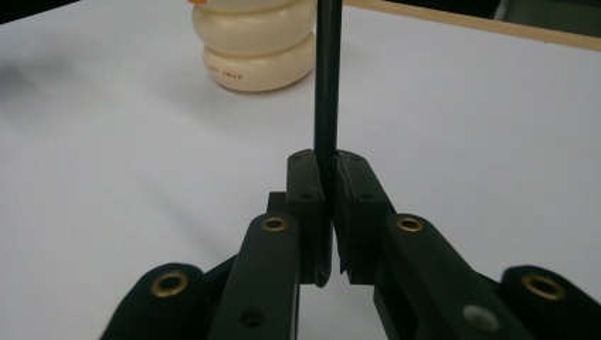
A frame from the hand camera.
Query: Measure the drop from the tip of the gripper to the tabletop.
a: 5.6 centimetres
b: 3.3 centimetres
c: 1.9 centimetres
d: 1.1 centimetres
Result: a
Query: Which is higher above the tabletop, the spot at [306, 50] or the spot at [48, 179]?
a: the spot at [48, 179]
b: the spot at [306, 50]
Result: b
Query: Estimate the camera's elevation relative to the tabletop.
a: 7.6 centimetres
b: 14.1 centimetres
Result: b
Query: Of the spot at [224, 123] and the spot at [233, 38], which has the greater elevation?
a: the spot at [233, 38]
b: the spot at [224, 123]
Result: a
